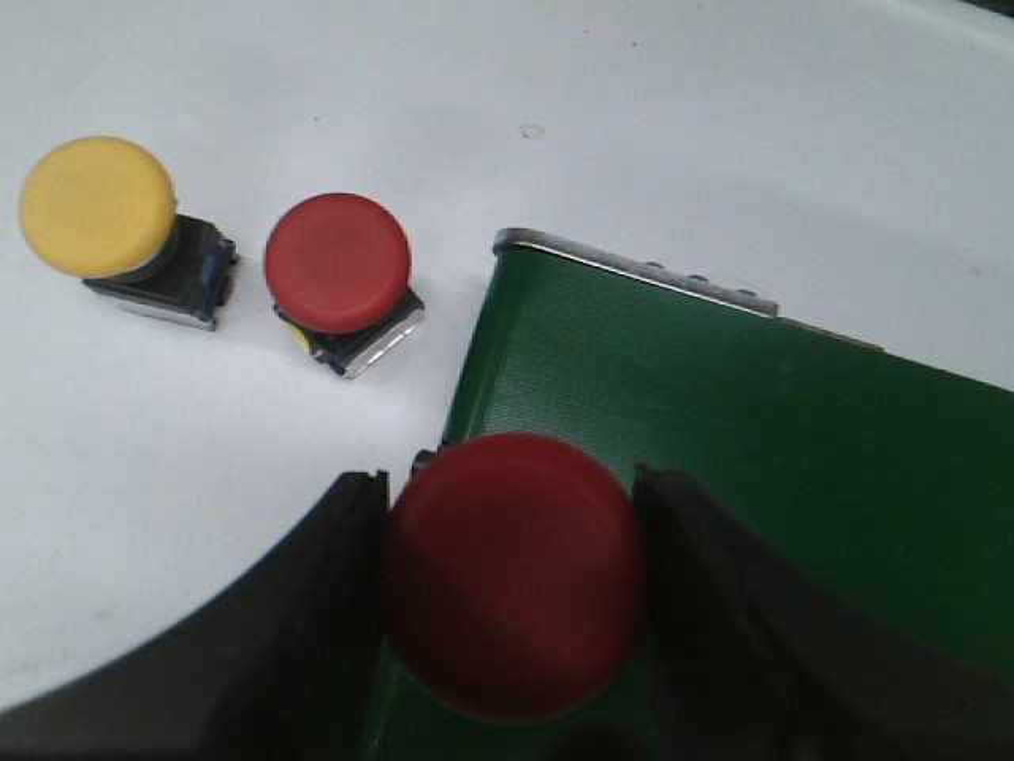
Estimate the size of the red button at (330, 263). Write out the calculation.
Actual size ≈ 3.8 cm
Endpoints: (265, 263), (409, 263)
Size in the image = 409 − 265 = 144 px
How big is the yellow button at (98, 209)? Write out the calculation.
Actual size ≈ 3.7 cm
Endpoints: (98, 137), (98, 276)
Size in the image = 276 − 137 = 139 px
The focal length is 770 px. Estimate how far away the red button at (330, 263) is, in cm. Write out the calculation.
Depth = focal length × actual size / size in the image = 770 × 3.8 / 144 = 20.3 cm
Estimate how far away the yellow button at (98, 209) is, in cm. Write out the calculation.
Depth = focal length × actual size / size in the image = 770 × 3.7 / 139 = 20.5 cm
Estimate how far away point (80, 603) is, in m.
0.251
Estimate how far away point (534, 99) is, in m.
0.302
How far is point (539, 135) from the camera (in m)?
0.299
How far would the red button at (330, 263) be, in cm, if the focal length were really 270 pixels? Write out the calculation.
Depth = focal length × actual size / size in the image = 270 × 3.8 / 144 = 7.1 cm
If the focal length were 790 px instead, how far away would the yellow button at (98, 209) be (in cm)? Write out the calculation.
Depth = focal length × actual size / size in the image = 790 × 3.7 / 139 = 21.0 cm
